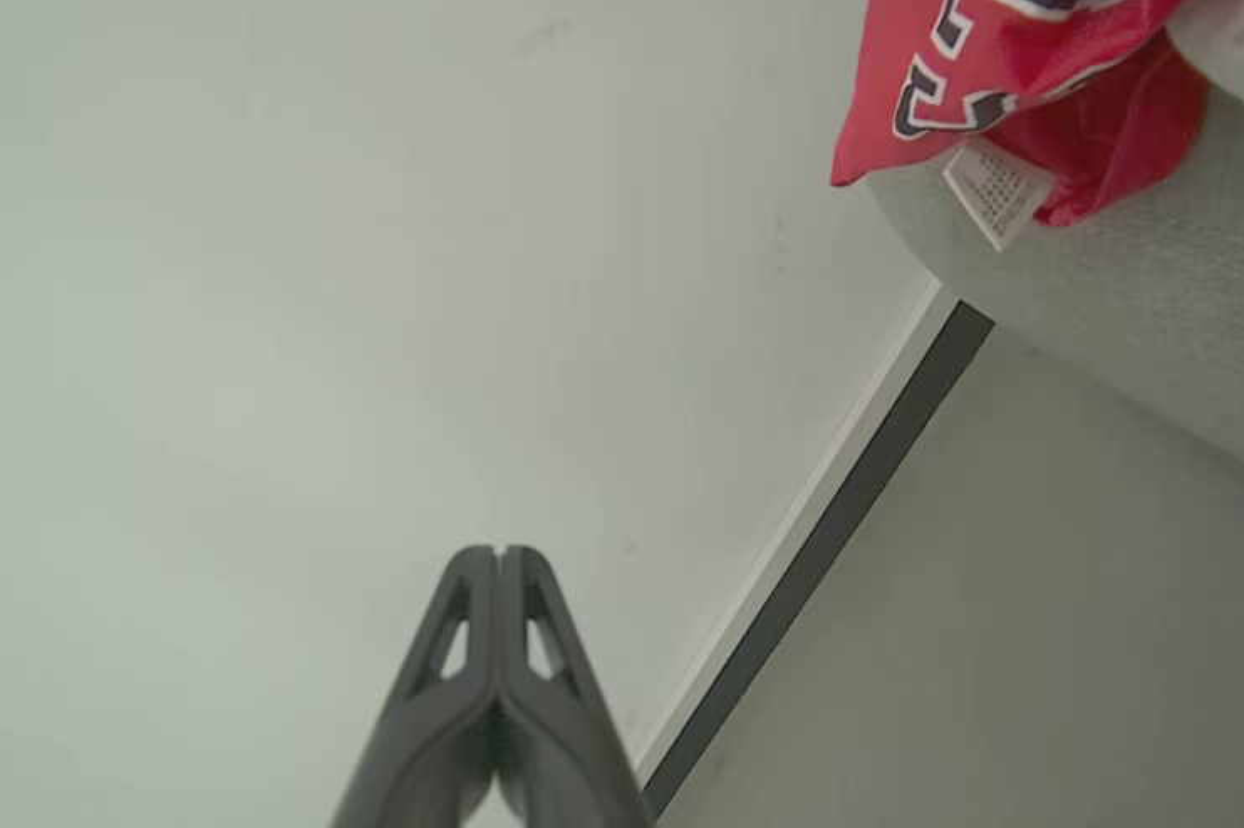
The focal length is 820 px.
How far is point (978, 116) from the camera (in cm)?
18.3
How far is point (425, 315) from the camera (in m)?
0.62
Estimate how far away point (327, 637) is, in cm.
75.9
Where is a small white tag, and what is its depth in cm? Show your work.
Location: (995, 191)
Opposite edges: (952, 153), (1028, 219)
Span in the image = sqrt((1028 - 952)^2 + (219 - 153)^2) = 101 px
Physical span ≈ 2.6 cm
Distance = focal length * physical span / span in the image = 820 * 2.6 / 101 = 21.1 cm
